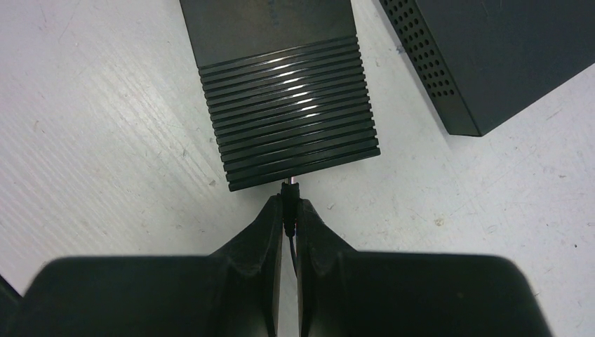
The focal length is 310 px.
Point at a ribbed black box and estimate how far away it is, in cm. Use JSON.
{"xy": [295, 106], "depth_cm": 12.2}
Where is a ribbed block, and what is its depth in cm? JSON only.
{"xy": [291, 134], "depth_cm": 12.4}
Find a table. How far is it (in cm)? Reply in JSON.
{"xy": [91, 140], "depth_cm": 14.0}
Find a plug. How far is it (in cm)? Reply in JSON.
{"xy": [289, 191], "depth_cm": 13.4}
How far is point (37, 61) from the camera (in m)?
0.13
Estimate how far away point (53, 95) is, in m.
0.14
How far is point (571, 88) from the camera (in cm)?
16.5
